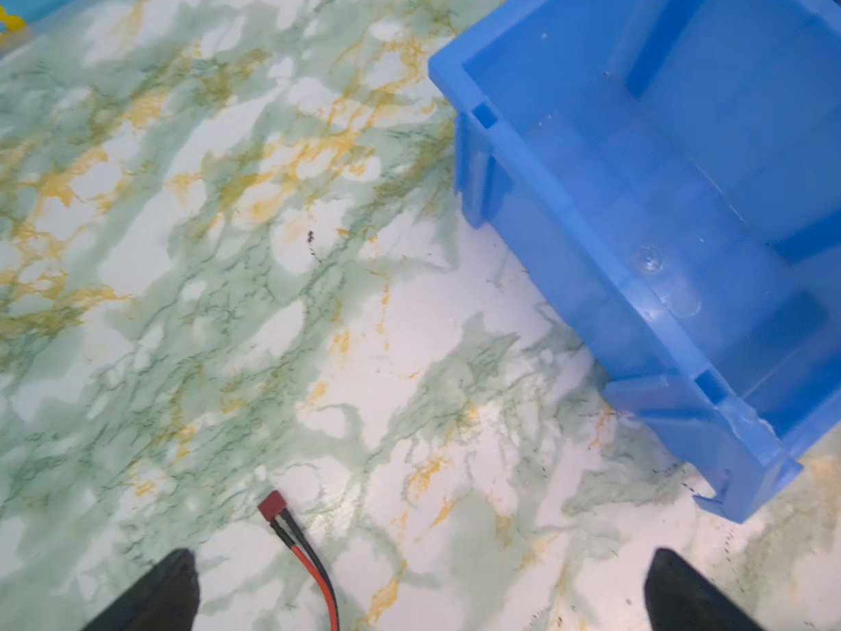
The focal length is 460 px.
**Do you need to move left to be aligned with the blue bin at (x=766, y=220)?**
No

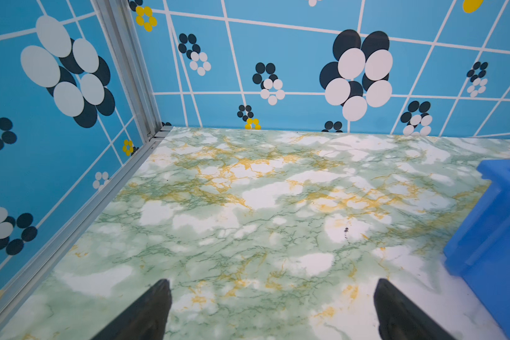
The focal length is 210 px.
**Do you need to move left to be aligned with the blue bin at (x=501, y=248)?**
No

